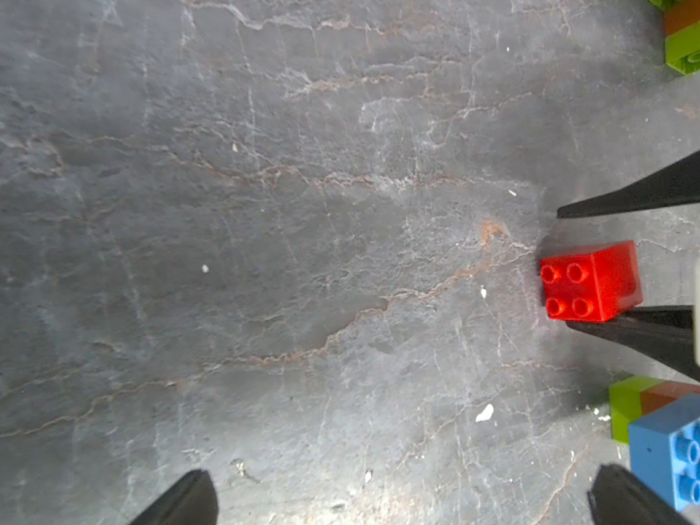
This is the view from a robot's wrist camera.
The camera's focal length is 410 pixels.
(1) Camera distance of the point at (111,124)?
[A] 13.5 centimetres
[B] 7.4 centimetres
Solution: [A] 13.5 centimetres
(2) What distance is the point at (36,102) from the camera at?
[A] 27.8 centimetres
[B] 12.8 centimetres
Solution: [B] 12.8 centimetres
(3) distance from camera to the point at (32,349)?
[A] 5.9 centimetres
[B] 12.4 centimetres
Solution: [B] 12.4 centimetres
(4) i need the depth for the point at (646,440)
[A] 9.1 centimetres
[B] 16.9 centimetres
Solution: [B] 16.9 centimetres
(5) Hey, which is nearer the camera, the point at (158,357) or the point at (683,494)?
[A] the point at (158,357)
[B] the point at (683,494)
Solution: [A] the point at (158,357)
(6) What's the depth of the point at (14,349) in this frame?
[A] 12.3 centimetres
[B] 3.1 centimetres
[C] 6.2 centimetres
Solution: [A] 12.3 centimetres
